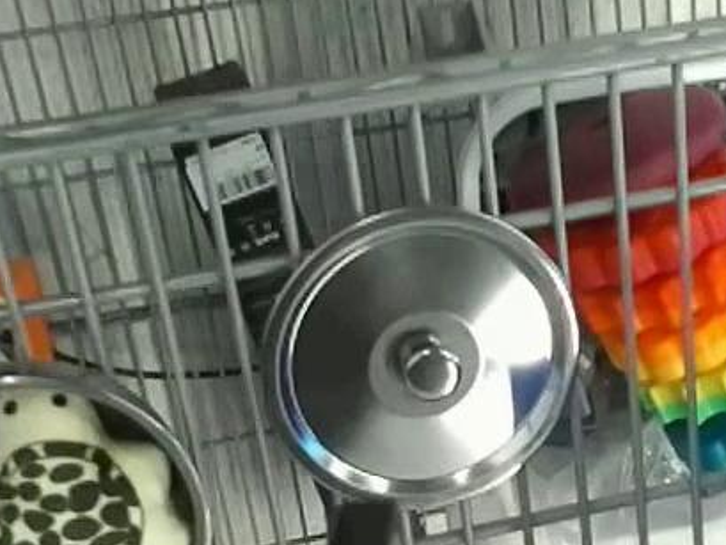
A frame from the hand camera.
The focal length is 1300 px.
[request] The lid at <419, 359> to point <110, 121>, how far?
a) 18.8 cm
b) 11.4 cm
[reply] b)
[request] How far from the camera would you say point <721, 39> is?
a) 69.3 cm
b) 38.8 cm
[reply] b)
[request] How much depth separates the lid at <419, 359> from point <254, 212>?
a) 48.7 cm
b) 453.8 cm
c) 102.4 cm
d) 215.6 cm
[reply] a)
